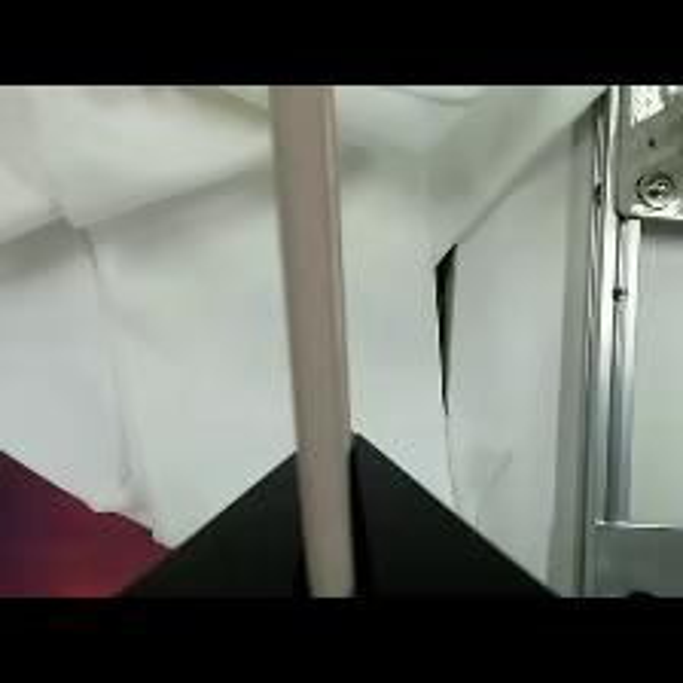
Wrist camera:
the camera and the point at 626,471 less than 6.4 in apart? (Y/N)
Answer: N
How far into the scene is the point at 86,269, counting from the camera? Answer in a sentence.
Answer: Along the camera's viewing axis, the point at 86,269 is 348 mm out.
